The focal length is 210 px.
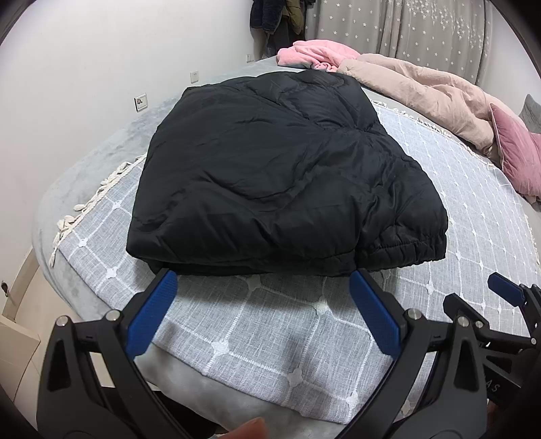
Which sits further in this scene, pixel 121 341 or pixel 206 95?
pixel 206 95

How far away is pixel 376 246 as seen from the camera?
0.474 ft

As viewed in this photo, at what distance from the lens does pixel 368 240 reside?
14.3cm

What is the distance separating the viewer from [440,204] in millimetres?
139

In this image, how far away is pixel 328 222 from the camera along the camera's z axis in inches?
5.56

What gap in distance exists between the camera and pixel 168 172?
0.168 metres

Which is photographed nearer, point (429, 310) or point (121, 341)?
point (121, 341)

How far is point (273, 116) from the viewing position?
0.189 metres

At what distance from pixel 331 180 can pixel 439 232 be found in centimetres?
11.2

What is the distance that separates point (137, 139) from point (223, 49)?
1.287 m

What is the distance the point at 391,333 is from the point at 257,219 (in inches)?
4.21

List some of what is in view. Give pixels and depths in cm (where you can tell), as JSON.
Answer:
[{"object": "beige duvet", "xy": [429, 88]}, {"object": "pink blanket", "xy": [314, 54], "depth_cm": 72.7}, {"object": "white wall", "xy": [101, 68]}, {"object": "pink pillow", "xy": [517, 159]}, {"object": "grey grid-patterned bedspread", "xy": [271, 324], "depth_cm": 17.8}, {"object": "black puffer jacket", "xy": [281, 176], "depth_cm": 15.3}]

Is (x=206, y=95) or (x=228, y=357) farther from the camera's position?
(x=206, y=95)

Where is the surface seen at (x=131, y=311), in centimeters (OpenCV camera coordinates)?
(-5.6, 4.1, 6.9)

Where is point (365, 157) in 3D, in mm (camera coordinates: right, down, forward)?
(93, -52, 168)

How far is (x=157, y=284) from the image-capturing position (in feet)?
0.302

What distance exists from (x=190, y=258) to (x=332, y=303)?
14.4cm

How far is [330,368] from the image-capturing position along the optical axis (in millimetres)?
148
